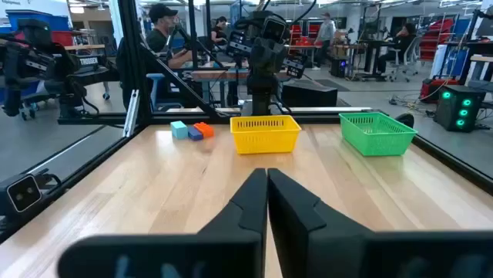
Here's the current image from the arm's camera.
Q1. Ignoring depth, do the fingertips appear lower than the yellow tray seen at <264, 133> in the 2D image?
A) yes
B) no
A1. A) yes

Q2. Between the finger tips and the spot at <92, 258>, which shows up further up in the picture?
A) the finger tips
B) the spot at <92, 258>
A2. A) the finger tips

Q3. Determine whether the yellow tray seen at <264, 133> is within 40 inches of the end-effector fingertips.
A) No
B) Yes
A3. B) Yes

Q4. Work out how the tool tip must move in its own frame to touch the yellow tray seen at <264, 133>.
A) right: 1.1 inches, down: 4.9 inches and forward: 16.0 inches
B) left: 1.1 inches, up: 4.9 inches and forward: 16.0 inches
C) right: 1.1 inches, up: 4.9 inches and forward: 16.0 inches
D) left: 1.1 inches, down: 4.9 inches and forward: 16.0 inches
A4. A) right: 1.1 inches, down: 4.9 inches and forward: 16.0 inches

